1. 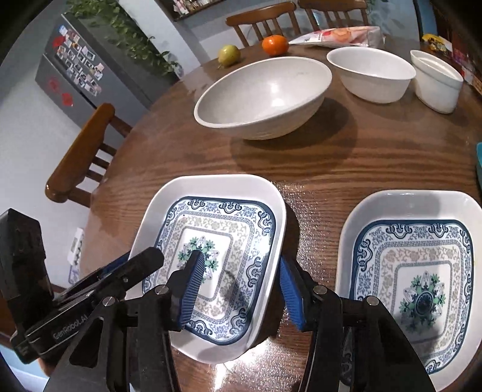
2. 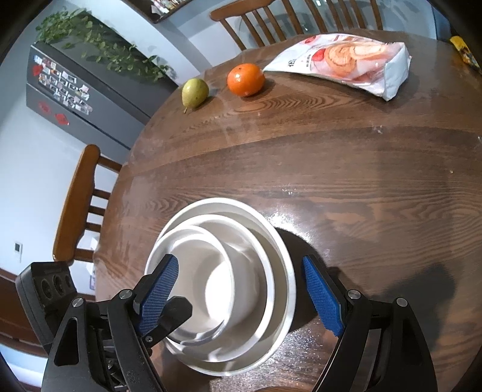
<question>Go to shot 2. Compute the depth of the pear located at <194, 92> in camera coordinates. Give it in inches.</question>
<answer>11.7</answer>
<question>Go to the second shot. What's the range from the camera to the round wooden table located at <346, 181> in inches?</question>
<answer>5.8</answer>
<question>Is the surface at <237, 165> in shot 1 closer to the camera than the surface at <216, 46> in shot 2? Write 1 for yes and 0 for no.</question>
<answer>1</answer>
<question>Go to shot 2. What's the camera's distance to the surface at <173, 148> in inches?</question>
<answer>12.7</answer>
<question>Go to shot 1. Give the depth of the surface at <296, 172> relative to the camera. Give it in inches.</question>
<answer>6.0</answer>
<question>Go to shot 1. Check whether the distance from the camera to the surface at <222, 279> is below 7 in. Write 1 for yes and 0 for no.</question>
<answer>1</answer>
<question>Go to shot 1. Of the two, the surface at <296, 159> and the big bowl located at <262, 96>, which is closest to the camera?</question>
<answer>surface at <296, 159></answer>
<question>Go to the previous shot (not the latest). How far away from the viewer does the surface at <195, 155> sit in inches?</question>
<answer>8.9</answer>
